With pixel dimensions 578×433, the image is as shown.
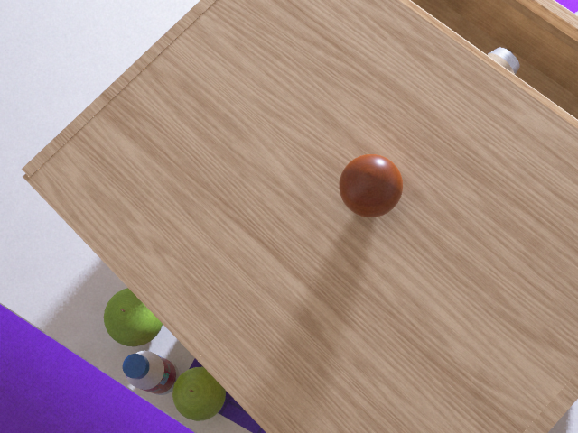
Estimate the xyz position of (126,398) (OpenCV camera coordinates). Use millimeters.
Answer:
(-358, 402, 1724)

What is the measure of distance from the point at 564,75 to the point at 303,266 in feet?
1.19

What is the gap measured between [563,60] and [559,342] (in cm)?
33.1

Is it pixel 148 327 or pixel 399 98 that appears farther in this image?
pixel 148 327

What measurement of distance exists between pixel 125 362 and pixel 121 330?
0.07m

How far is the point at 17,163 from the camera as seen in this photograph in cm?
119.3

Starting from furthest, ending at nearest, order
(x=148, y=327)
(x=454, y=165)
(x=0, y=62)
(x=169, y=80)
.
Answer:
1. (x=0, y=62)
2. (x=148, y=327)
3. (x=169, y=80)
4. (x=454, y=165)

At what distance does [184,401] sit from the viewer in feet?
3.19

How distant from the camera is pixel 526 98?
0.55 m

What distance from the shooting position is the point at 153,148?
1.921 feet

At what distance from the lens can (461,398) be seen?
492mm

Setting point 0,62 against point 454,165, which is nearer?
point 454,165

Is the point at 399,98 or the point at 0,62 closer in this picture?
the point at 399,98

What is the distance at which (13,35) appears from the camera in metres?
1.27

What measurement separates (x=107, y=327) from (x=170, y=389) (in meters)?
0.12

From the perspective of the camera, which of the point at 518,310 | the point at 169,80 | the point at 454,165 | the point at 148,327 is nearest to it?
the point at 518,310

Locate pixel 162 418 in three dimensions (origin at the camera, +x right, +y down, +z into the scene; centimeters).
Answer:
(-27.6, 43.9, 169.7)

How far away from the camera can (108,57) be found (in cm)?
122.9

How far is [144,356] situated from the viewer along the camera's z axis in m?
0.95

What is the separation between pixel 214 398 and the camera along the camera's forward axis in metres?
0.97

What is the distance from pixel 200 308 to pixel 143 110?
6.46 inches

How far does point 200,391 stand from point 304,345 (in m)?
0.49

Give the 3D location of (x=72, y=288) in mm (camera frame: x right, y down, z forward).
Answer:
(-308, 102, 1112)
